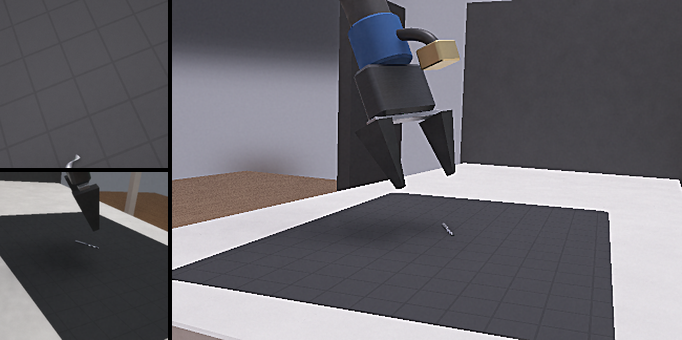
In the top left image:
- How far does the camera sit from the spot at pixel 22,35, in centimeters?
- 22.1 centimeters
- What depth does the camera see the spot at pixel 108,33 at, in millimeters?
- 215 millimeters
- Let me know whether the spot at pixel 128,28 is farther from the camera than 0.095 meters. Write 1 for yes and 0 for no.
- 1
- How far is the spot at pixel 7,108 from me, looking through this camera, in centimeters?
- 20.1 centimeters
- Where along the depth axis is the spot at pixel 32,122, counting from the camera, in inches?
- 7.7 inches
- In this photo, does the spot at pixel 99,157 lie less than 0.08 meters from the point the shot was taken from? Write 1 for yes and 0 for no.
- 0
